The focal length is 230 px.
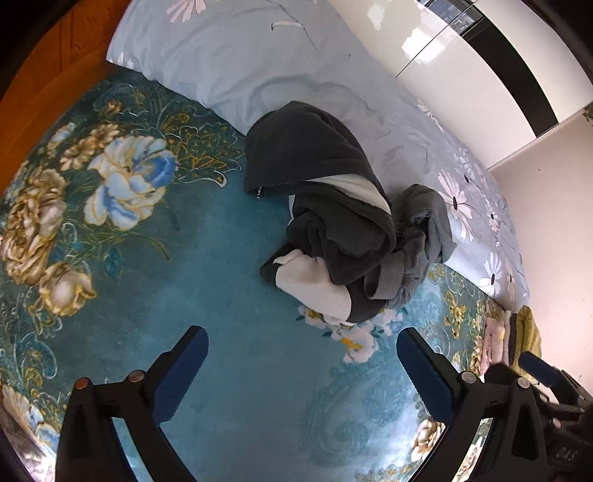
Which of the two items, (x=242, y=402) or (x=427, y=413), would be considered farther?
(x=427, y=413)

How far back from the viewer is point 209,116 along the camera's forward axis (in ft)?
1.209

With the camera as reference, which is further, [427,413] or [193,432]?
[427,413]

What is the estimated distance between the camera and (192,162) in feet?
1.108

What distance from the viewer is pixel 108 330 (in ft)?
0.748

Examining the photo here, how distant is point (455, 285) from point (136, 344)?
72.0cm

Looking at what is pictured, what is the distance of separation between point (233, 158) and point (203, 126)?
0.338 feet

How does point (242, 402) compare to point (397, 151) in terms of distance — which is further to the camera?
point (397, 151)

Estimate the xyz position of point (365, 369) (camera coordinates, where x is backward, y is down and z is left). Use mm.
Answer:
(-358, 197, -118)

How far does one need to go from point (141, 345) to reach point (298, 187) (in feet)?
0.996

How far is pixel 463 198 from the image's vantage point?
1.877 feet

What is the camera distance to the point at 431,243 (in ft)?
1.153

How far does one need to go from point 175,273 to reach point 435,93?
4.147 feet

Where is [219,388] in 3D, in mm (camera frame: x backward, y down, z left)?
(-268, 183, 111)

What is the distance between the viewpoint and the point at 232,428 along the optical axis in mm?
254

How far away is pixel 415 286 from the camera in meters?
0.352

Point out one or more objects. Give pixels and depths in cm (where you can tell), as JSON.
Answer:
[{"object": "pale blue quilt", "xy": [259, 62]}, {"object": "teal flowered bedspread", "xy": [208, 267], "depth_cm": 31.1}]

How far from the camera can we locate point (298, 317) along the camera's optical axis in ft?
1.118
